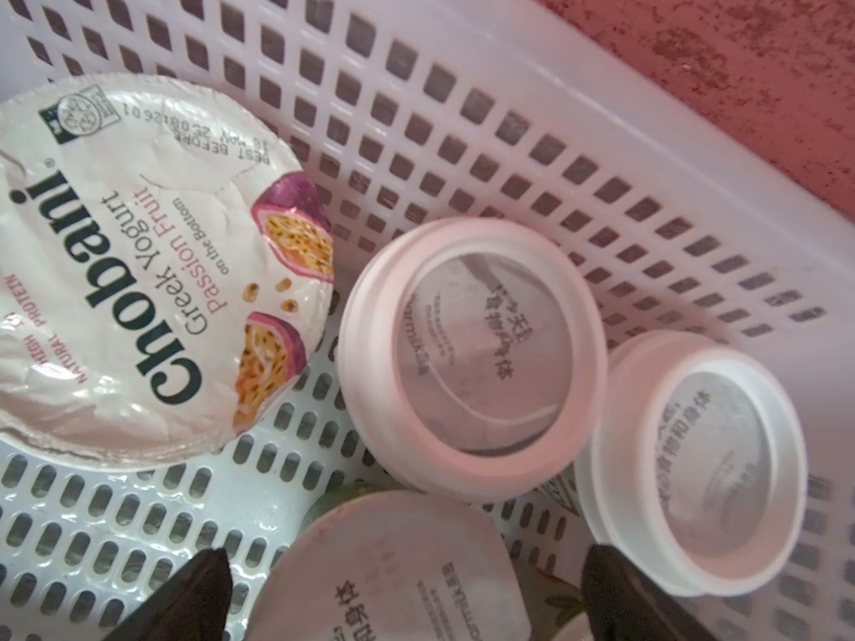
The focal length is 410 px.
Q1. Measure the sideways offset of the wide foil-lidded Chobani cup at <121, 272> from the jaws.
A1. Left 7.2cm.

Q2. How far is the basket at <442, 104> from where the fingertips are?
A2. About 10.7cm.

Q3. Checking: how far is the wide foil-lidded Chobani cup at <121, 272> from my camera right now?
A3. About 10.5cm.

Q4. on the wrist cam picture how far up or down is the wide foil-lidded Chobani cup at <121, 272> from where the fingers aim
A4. Up 5.5cm.

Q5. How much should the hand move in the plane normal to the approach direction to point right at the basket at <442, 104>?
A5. Right 1.0cm / up 9.1cm.

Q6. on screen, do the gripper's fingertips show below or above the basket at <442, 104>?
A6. Below.

